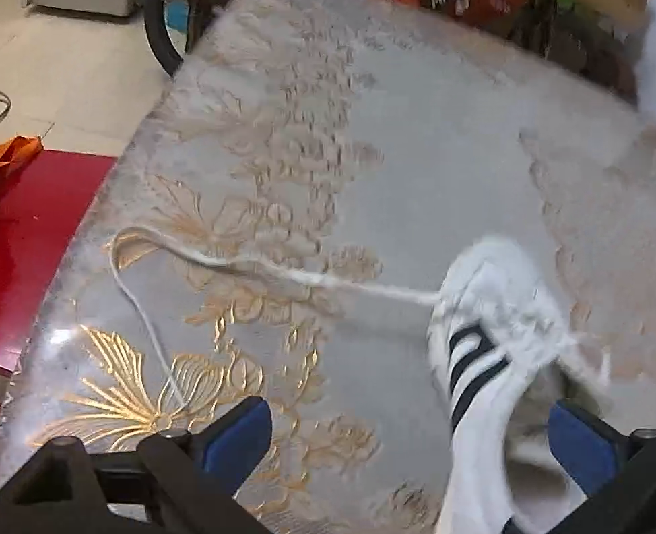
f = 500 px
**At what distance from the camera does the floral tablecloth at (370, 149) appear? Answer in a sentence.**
The floral tablecloth at (370, 149) has a depth from the camera of 38.7 cm.

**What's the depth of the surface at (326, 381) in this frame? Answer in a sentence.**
The surface at (326, 381) is at a depth of 25.2 cm.

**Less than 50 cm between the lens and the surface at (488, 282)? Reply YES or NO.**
YES.

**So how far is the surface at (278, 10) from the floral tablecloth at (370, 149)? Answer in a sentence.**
Measured point to point, the surface at (278, 10) and the floral tablecloth at (370, 149) are 24.7 cm apart.

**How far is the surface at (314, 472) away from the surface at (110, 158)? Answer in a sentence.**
The surface at (314, 472) and the surface at (110, 158) sit about 70.5 cm from each other.

